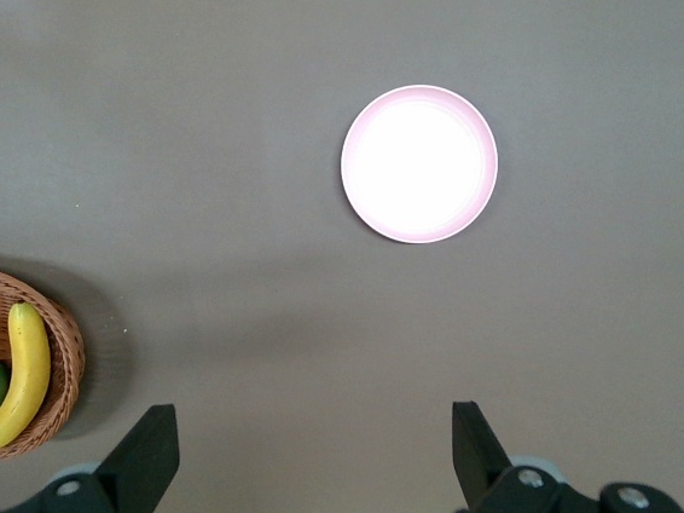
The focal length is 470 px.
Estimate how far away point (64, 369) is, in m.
0.571
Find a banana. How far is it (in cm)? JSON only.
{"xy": [30, 350], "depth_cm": 58.1}
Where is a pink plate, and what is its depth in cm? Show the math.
Pixel: (419, 162)
Edge pixels: (384, 233), (454, 93)
Size in the image = √((454 - 384)² + (233 - 93)²) = 157 px
Real size ≈ 19.6 cm
Depth = focal length · real size / size in the image = 470 · 19.6 / 157 = 58.7 cm
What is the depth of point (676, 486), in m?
0.657
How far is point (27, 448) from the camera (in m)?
0.586
